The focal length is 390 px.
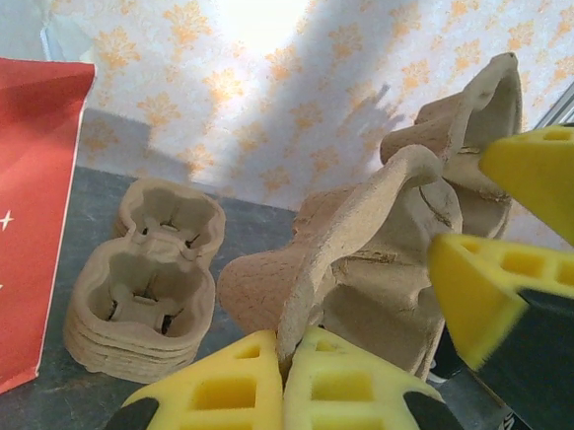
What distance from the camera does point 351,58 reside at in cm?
57.3

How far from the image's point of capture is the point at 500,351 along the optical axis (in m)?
0.11

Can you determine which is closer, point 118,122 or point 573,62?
point 118,122

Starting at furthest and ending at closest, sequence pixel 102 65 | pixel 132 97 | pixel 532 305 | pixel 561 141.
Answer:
pixel 132 97 > pixel 102 65 > pixel 561 141 > pixel 532 305

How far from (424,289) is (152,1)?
1.516 ft

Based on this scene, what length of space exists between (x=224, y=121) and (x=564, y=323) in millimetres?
539

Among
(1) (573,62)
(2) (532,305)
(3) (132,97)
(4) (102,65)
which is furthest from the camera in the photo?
(1) (573,62)

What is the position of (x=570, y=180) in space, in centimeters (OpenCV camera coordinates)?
(12.3, -1.5, 16.6)

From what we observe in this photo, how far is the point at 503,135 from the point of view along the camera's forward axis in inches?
7.28

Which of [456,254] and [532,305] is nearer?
[532,305]

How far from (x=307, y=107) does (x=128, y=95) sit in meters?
0.26

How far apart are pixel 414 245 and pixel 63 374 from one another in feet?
1.02

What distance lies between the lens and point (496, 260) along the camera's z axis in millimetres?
111

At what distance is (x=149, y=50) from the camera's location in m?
0.49

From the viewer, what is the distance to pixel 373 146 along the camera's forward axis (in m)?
0.69

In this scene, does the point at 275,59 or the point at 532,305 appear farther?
the point at 275,59

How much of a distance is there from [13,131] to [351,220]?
0.16 meters

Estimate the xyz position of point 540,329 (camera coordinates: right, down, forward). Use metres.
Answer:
(0.063, 0.028, 0.096)

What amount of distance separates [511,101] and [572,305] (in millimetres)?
118

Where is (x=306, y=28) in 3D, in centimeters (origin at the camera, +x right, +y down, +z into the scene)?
(2.7, -25.7, 52.6)

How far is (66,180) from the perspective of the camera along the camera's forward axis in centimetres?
20.4

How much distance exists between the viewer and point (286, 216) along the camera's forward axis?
26.18 inches

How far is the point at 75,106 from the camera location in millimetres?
178
